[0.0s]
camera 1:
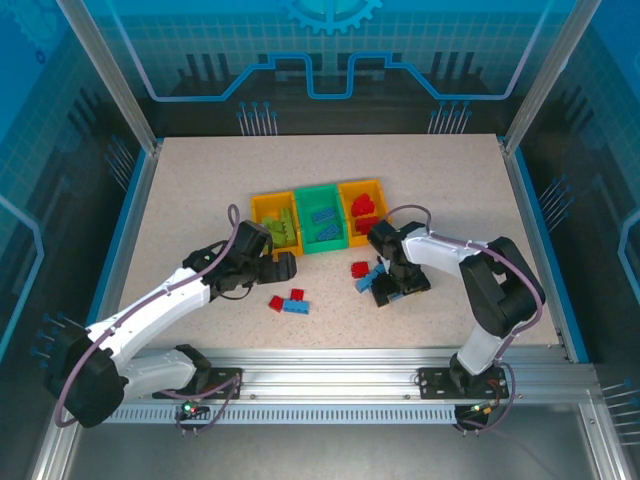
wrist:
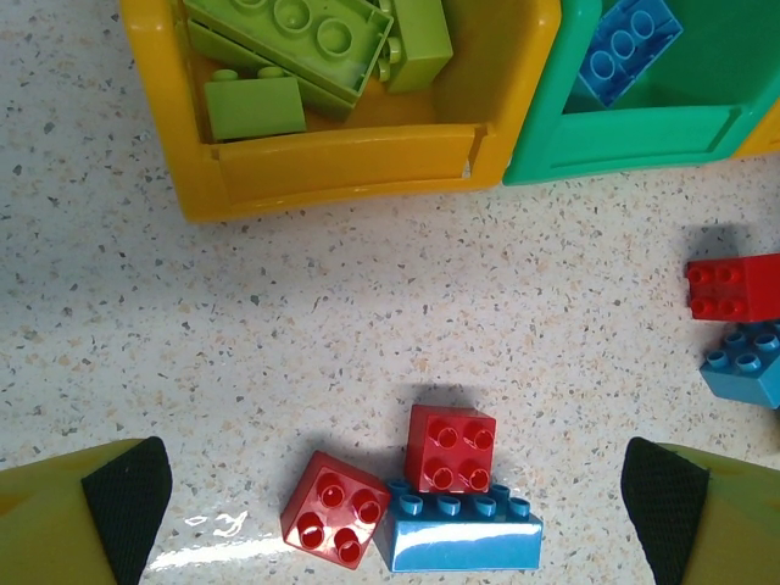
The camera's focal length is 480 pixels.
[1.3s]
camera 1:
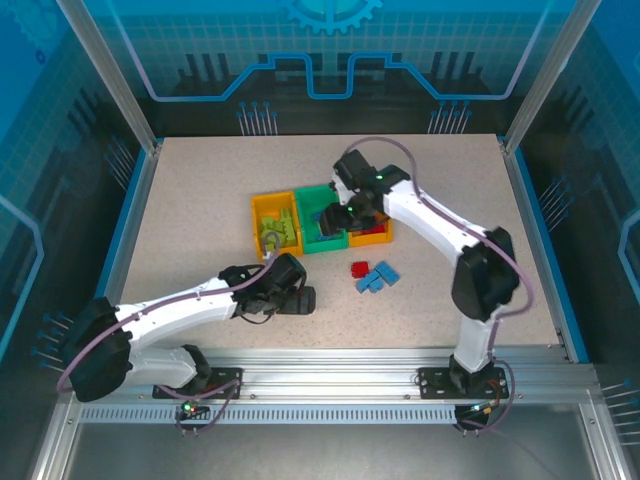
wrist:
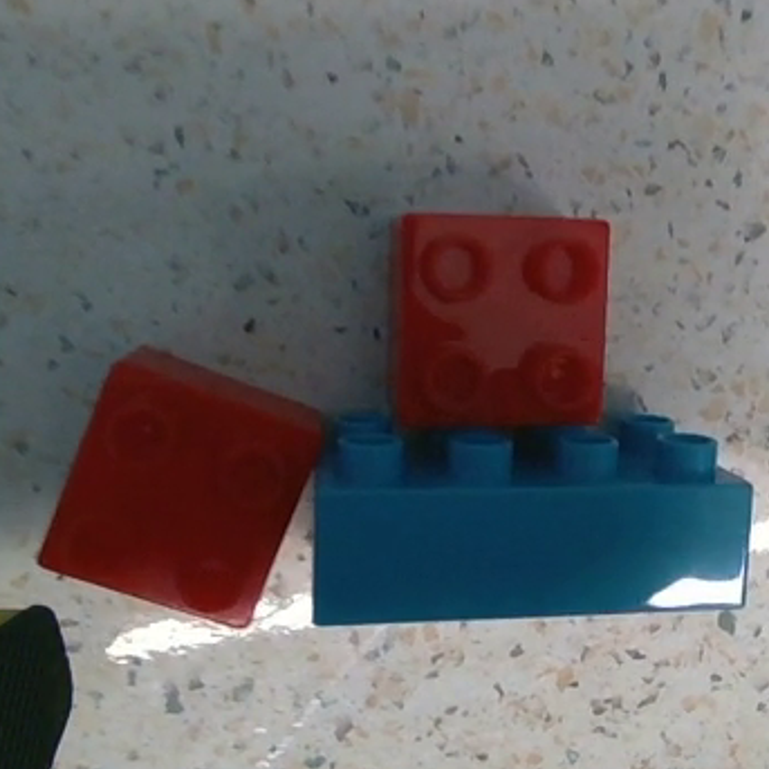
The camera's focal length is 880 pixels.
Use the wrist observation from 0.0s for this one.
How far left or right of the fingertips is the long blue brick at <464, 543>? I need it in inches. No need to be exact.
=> 1in right, roughly.
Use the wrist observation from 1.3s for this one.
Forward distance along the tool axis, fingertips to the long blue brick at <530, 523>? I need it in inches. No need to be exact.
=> The long blue brick at <530, 523>: 1in.
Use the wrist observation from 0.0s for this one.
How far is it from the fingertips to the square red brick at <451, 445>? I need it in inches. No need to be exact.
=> 4in.
